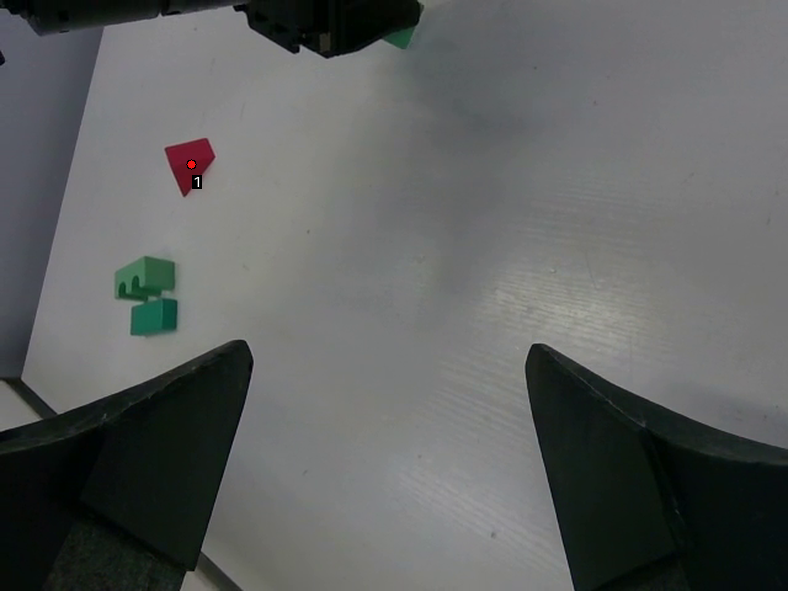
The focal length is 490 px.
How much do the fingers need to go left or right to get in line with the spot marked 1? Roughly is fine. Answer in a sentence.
That's 20 cm to the left.

